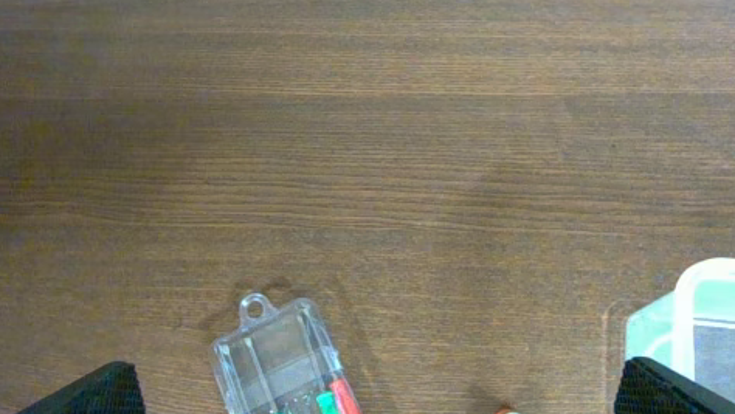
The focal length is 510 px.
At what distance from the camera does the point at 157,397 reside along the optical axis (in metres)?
0.324

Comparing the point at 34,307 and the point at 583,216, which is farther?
the point at 34,307

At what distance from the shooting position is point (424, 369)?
1.014ft

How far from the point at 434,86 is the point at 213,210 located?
18.6 cm

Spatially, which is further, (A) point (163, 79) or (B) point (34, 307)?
(A) point (163, 79)

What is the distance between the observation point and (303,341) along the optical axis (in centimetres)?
32.0

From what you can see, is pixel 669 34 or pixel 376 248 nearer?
pixel 376 248

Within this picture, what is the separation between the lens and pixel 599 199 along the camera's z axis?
1.087 feet

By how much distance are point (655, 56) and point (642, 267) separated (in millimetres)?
161

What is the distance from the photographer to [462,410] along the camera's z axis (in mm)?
298

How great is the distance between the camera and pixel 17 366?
0.343 m

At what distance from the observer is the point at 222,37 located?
41.8 cm

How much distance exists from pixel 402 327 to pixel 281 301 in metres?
0.082

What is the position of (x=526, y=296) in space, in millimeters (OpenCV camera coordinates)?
(101, 57, 316)

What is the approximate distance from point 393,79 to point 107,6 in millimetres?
267

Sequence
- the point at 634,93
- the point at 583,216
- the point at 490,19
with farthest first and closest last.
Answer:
the point at 490,19 → the point at 634,93 → the point at 583,216

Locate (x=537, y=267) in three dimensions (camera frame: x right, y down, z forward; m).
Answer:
(0.110, 0.039, 0.321)

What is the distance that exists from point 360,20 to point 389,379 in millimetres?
274

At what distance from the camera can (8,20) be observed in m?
0.455

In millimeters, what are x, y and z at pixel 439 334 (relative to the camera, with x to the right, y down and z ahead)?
(45, 80, 315)

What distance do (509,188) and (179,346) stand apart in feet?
0.802

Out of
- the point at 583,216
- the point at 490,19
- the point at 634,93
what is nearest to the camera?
the point at 583,216

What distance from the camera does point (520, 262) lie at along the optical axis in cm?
32.4
